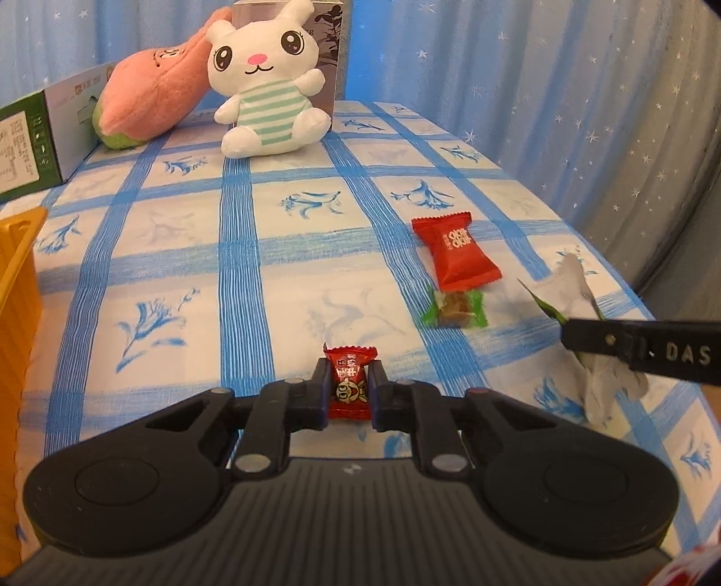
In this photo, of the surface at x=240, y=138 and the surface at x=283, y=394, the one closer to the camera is the surface at x=283, y=394.
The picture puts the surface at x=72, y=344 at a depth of 0.159 meters.
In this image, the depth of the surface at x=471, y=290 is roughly 0.215 meters.
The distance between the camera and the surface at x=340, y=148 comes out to 0.382 meters.
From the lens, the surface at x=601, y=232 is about 0.872 meters away.
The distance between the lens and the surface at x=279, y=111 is 0.309 meters.
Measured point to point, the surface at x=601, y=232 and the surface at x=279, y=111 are 1.059 meters apart.
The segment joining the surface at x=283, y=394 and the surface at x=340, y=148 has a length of 0.349 meters.
